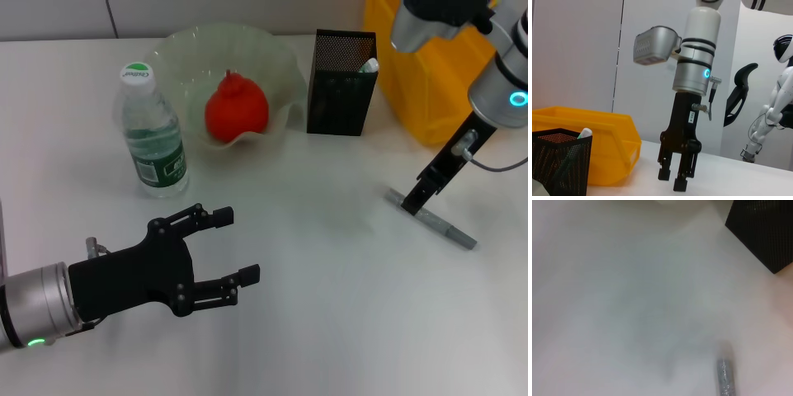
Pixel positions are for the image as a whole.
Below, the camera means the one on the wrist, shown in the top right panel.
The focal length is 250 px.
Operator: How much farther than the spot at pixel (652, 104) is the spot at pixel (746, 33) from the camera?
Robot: About 155 cm.
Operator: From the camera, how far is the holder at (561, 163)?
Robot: About 35 cm.
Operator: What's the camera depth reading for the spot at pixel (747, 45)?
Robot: About 246 cm.
